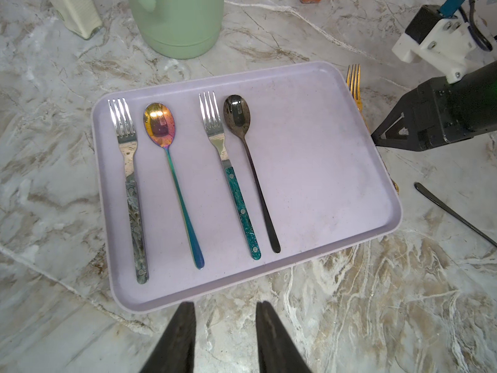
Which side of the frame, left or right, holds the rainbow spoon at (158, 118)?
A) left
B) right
A
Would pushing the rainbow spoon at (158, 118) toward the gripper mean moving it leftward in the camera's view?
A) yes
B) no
B
